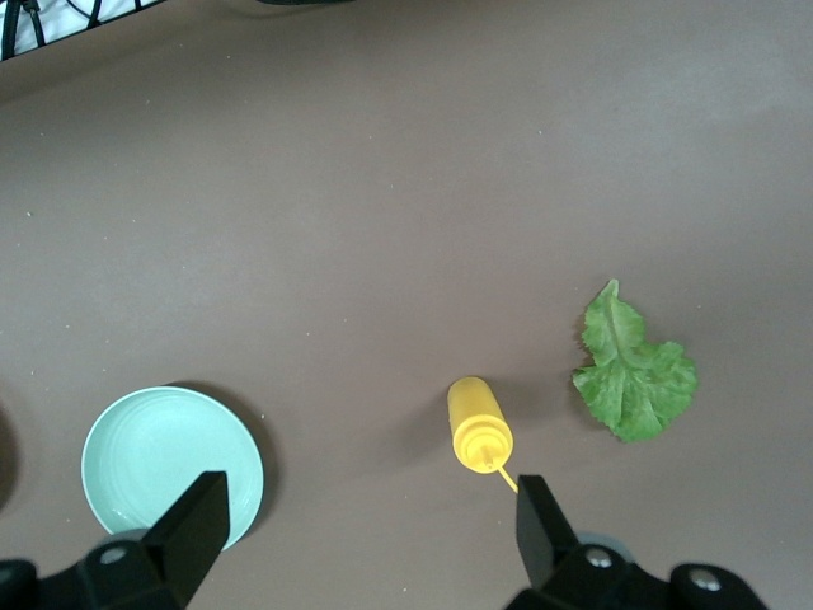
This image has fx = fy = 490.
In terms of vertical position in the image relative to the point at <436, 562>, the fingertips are further up.
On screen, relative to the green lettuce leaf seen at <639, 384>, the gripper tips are lower.
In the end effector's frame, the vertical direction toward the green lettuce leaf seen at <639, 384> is down.
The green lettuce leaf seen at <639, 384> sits 0.429 meters from the gripper's fingertips.
